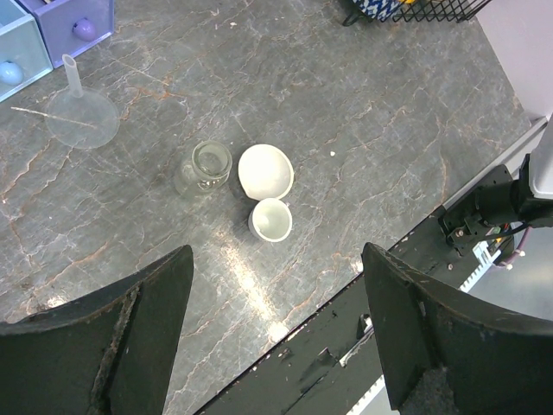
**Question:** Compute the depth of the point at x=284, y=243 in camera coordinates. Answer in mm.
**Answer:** about 395 millimetres

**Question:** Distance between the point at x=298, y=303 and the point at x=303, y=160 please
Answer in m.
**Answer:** about 0.173 metres

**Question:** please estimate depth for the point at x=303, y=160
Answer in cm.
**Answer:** about 42.5 centimetres

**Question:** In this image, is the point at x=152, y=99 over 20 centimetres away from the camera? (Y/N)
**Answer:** Y

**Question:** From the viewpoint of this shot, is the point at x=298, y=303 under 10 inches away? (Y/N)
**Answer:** N

